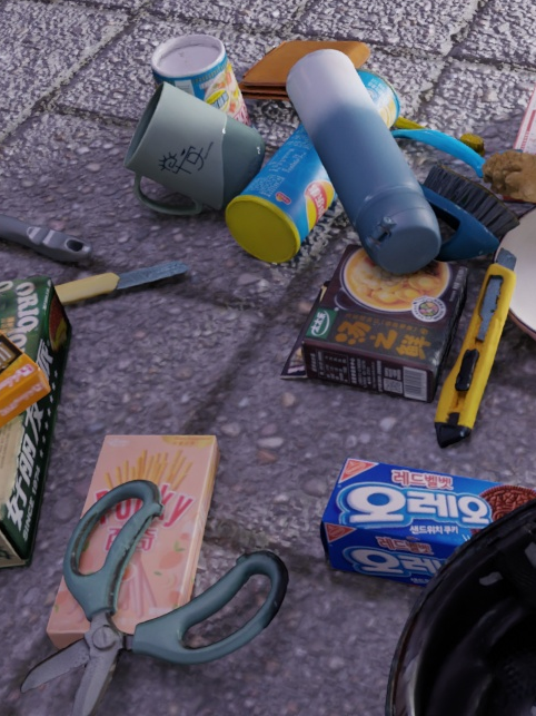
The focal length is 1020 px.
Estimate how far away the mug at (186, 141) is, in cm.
92.6
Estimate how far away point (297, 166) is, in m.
0.896
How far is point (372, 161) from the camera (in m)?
0.802
